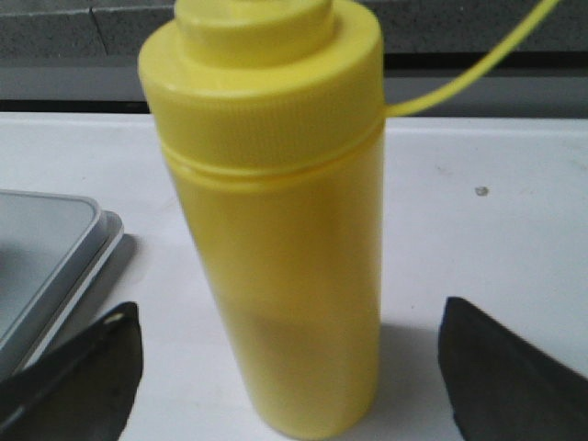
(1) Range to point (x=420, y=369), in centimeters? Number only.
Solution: 21.6
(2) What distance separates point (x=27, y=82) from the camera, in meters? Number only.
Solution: 0.453
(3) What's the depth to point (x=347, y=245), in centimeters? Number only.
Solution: 12.8
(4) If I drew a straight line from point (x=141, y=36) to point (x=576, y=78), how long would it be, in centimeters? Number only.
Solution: 34.2
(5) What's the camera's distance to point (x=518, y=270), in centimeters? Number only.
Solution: 25.4
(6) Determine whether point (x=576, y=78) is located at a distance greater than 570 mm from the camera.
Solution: no
